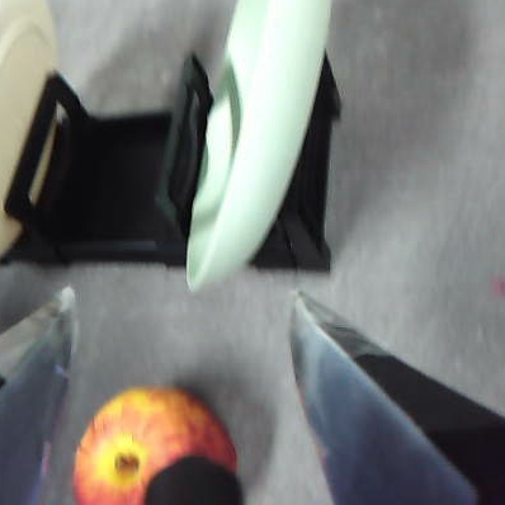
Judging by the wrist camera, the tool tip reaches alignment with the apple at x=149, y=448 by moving down.
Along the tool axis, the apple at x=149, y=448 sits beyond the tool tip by 8 cm.
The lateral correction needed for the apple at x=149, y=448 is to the left.
